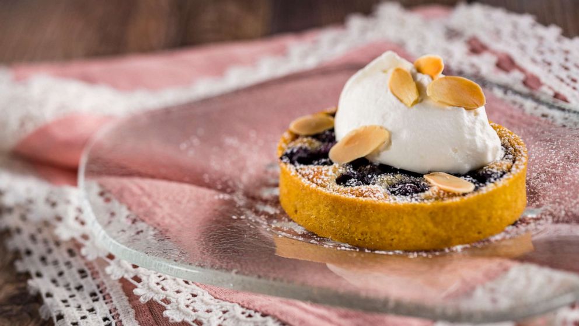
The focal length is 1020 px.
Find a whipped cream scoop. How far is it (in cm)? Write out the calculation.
Location: (415, 124)
Opposite edges: (342, 90), (498, 159)
Apparent size = sqrt((498 - 342)^2 + (159 - 90)^2) = 171 px
Physical size ≈ 5.6 cm
Distance = focal length * physical size / apparent size = 1020 * 5.6 / 171 = 33.4 cm
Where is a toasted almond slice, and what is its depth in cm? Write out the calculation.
Location: (359, 144)
Opposite edges: (330, 157), (387, 130)
Apparent size = sqrt((387 - 330)^2 + (157 - 130)^2) = 63 px
Physical size ≈ 2.1 cm
Distance = focal length * physical size / apparent size = 1020 * 2.1 / 63 = 34.0 cm
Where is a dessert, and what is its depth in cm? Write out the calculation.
Location: (404, 162)
Opposite edges: (279, 162), (525, 162)
Apparent size = 525 - 279 = 246 px
Physical size ≈ 8.0 cm
Distance = focal length * physical size / apparent size = 1020 * 8.0 / 246 = 33.2 cm
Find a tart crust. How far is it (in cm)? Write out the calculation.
Location: (410, 214)
Opposite edges: (286, 211), (526, 204)
Apparent size = sqrt((526 - 286)^2 + (211 - 204)^2) = 240 px
Physical size ≈ 7.7 cm
Distance = focal length * physical size / apparent size = 1020 * 7.7 / 240 = 32.7 cm
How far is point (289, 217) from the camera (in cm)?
36.2
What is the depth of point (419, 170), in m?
0.334
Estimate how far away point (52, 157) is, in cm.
47.0
